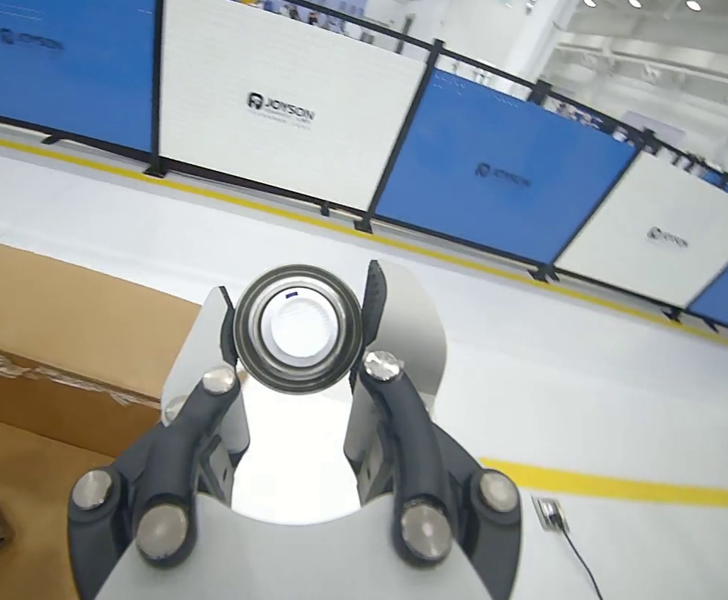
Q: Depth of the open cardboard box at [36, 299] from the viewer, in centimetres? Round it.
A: 35 cm.
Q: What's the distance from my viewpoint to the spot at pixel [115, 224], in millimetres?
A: 1611 mm.
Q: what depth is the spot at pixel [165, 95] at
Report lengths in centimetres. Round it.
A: 183 cm.
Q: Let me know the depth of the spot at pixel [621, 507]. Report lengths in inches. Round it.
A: 59 in.
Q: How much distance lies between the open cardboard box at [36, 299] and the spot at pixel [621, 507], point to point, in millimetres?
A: 1945 mm.
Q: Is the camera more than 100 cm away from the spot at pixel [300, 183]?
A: Yes.
